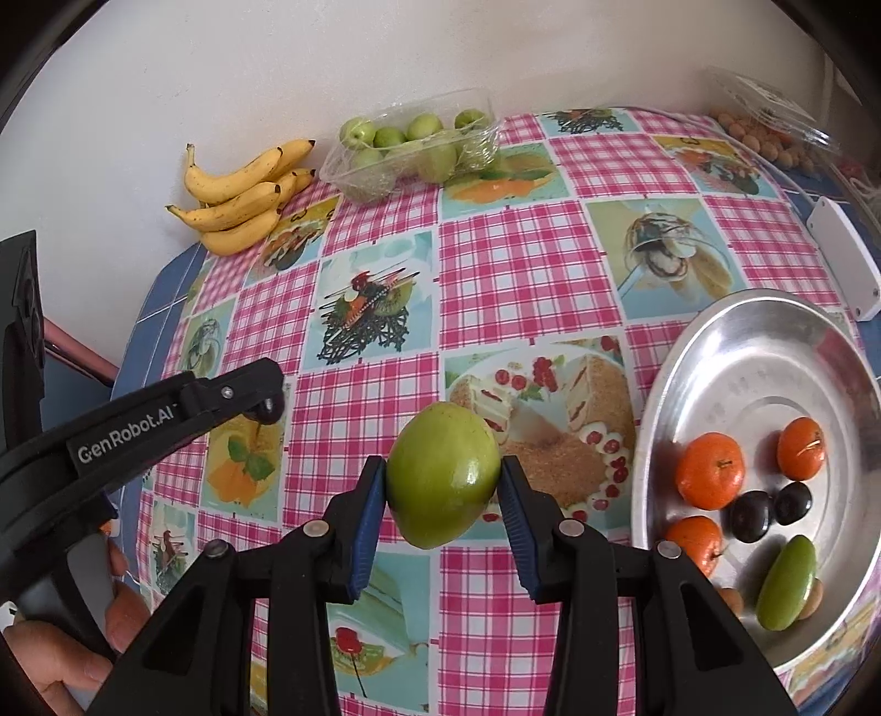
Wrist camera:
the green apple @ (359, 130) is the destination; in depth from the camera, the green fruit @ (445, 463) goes farther
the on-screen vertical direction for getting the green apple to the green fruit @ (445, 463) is down
